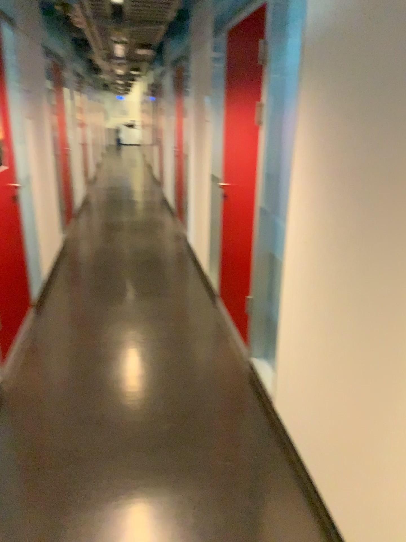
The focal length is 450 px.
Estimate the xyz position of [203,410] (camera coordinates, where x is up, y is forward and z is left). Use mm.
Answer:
(-809, 2480, -5)

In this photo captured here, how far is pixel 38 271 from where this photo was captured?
3.58 meters

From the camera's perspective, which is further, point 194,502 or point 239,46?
point 239,46

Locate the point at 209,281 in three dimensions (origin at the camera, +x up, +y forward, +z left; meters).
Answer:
(-0.16, 4.34, -0.07)

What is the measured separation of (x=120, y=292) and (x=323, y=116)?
2796mm

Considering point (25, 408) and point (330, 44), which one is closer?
point (330, 44)

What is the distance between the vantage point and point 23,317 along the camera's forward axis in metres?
3.05

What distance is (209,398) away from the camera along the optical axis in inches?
102

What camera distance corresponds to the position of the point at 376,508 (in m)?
1.44

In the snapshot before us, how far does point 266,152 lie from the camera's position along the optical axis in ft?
8.11

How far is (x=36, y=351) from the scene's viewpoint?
120 inches

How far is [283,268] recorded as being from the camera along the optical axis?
2.22 metres

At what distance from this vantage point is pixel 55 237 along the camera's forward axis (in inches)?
194

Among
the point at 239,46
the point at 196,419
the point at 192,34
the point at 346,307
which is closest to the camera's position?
the point at 346,307

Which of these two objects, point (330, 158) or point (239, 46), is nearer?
point (330, 158)

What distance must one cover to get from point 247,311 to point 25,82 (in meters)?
2.38

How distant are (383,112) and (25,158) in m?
2.49

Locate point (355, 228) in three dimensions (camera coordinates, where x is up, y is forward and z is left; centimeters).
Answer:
(12, 150, -52)

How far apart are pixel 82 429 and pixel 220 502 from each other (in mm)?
829

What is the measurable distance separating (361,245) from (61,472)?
1.64 meters

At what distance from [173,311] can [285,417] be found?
1632 millimetres

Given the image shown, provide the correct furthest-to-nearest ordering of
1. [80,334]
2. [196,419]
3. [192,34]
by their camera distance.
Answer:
[192,34], [80,334], [196,419]

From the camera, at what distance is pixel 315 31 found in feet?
5.80
